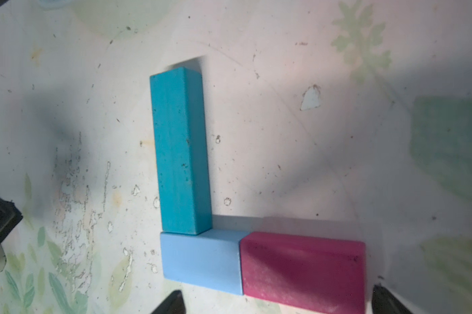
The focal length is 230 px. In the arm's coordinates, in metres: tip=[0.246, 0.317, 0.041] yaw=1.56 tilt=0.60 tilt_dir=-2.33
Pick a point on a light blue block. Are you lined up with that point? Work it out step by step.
Light blue block: pixel (201, 261)
Going straight down, the gripper lands at: (292, 280)
Offset right in the picture ≈ -0.053 m
Offset up in the picture ≈ -0.003 m
Picture right, in the arm's axes = (cos(yaw), sin(yaw)) = (cos(1.56), sin(1.56)) = (0.011, 1.000)
Picture up, in the arm's axes = (-sin(yaw), cos(yaw)) = (-1.000, 0.011)
Move = offset right · picture right + offset up · picture up = -0.053 · (0.011, 1.000) + (-0.003) · (-1.000, 0.011) = (0.002, -0.053) m
Goal = tip + move = (0.246, 0.317) + (0.002, -0.053) = (0.248, 0.264) m
Distance to move = √(0.002² + (-0.053)²) = 0.053 m
Lined up (within 0.02 m)? 0.053 ≥ 0.02, so no
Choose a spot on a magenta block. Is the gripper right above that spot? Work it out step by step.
Magenta block: pixel (303, 273)
Going straight down, the gripper lands at: (292, 280)
Offset right in the picture ≈ 0.006 m
Offset up in the picture ≈ 0.004 m
Picture right, in the arm's axes = (cos(yaw), sin(yaw)) = (cos(1.56), sin(1.56)) = (0.011, 1.000)
Picture up, in the arm's axes = (-sin(yaw), cos(yaw)) = (-1.000, 0.011)
Move = offset right · picture right + offset up · picture up = 0.006 · (0.011, 1.000) + 0.004 · (-1.000, 0.011) = (-0.004, 0.006) m
Goal = tip + move = (0.246, 0.317) + (-0.004, 0.006) = (0.242, 0.323) m
Distance to move = √((-0.004)² + 0.006²) = 0.007 m
Lined up (within 0.02 m)? 0.007 < 0.02, so yes
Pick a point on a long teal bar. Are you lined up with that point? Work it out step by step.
Long teal bar: pixel (180, 151)
Going straight down, the gripper lands at: (292, 280)
Offset right in the picture ≈ -0.067 m
Offset up in the picture ≈ 0.055 m
Picture right, in the arm's axes = (cos(yaw), sin(yaw)) = (cos(1.56), sin(1.56)) = (0.011, 1.000)
Picture up, in the arm's axes = (-sin(yaw), cos(yaw)) = (-1.000, 0.011)
Move = offset right · picture right + offset up · picture up = -0.067 · (0.011, 1.000) + 0.055 · (-1.000, 0.011) = (-0.056, -0.066) m
Goal = tip + move = (0.246, 0.317) + (-0.056, -0.066) = (0.190, 0.251) m
Distance to move = √((-0.056)² + (-0.066)²) = 0.087 m
Lined up (within 0.02 m)? 0.087 ≥ 0.02, so no
